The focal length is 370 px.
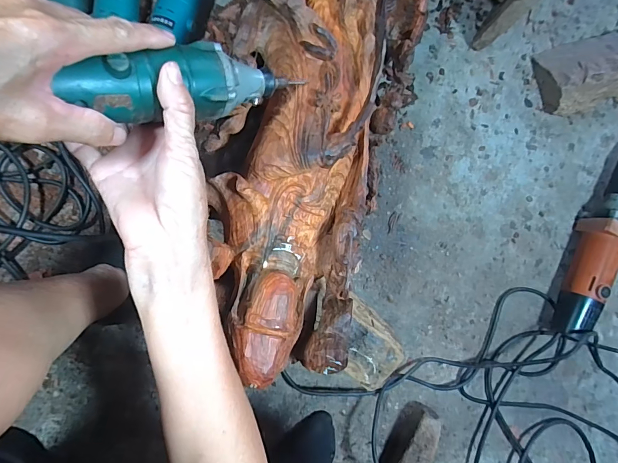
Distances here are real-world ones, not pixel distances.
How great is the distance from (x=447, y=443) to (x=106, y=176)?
2.076 feet

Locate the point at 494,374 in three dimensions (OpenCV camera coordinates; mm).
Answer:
(311, 239, 602)

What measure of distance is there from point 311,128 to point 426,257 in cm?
34.2

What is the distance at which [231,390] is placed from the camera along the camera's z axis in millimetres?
291

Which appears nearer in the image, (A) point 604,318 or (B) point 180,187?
(B) point 180,187

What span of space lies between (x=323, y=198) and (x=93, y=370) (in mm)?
424

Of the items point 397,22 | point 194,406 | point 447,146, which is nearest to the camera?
point 194,406

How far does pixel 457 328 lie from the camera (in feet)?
1.966

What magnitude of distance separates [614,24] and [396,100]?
53.3cm

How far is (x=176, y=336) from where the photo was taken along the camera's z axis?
0.896 feet

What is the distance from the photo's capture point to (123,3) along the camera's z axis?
0.494 m

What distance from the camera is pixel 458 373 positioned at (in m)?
0.598

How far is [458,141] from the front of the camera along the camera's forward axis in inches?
23.41

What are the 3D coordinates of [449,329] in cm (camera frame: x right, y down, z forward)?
(23.3, 16.2, 59.7)

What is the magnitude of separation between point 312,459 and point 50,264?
1.528 feet

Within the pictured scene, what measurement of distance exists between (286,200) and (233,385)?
0.167 metres

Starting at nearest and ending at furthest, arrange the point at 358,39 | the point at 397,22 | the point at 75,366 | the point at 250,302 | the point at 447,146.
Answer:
1. the point at 250,302
2. the point at 358,39
3. the point at 397,22
4. the point at 75,366
5. the point at 447,146

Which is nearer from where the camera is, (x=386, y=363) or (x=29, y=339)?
(x=29, y=339)

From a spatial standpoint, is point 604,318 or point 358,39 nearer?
point 358,39

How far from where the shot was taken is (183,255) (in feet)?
0.866

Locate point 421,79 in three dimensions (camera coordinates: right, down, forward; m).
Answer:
(0.183, -0.247, 0.587)

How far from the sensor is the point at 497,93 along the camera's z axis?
604mm

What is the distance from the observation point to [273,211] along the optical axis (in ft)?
1.146
